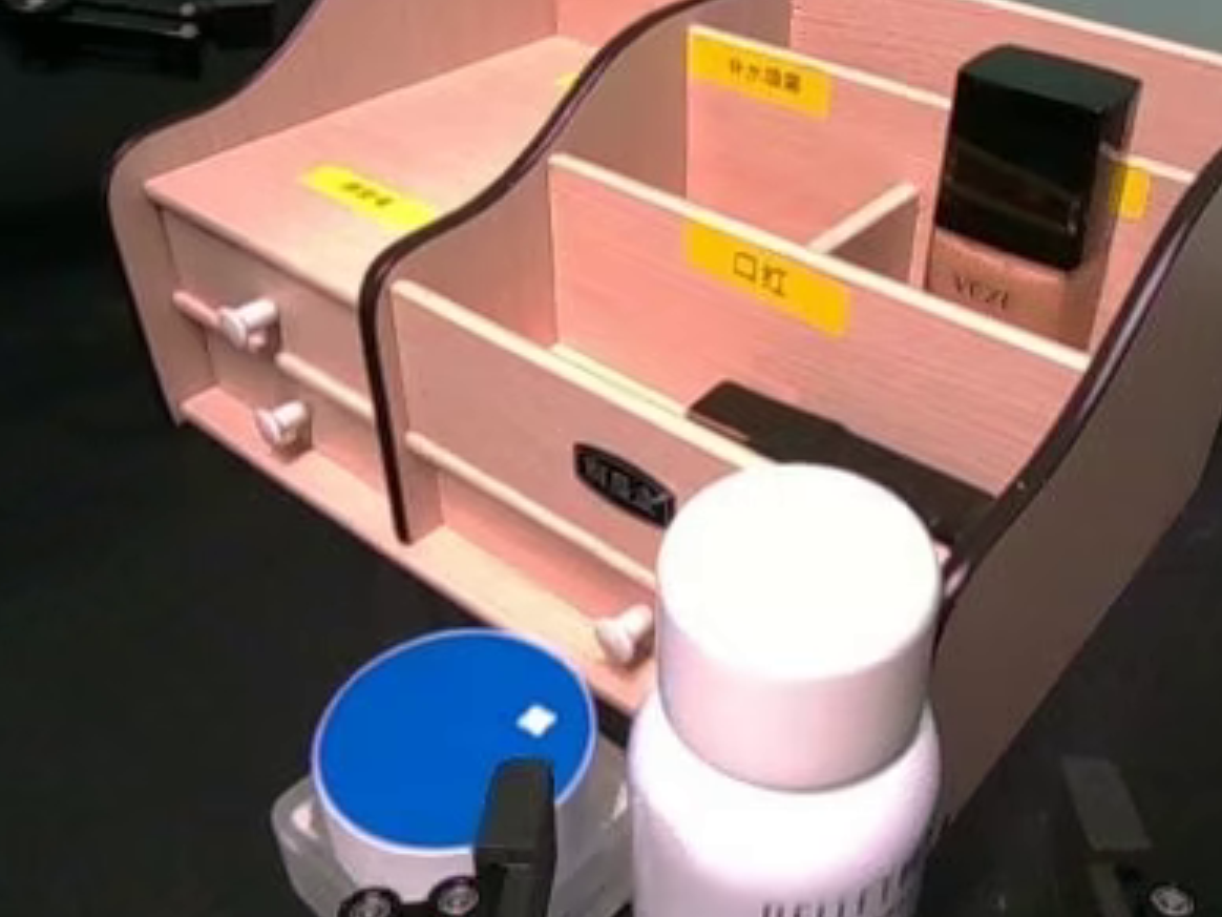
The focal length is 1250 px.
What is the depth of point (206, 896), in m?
0.268
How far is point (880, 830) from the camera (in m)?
0.159
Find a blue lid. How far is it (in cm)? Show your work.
Pixel: (423, 723)
Endpoints: (328, 800), (575, 673)
Span in pixels = sqrt((575 - 328)^2 + (800 - 673)^2) = 278 px
Physical span ≈ 5.1 cm
Depth = focal length * physical span / span in pixels = 1250 * 5.1 / 278 = 22.9 cm
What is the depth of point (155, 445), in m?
0.392
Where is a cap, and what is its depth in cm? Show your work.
Pixel: (801, 587)
Endpoints: (799, 464), (799, 789)
Span in pixels = 789 - 464 = 325 px
Physical span ≈ 4.1 cm
Depth = focal length * physical span / span in pixels = 1250 * 4.1 / 325 = 15.8 cm
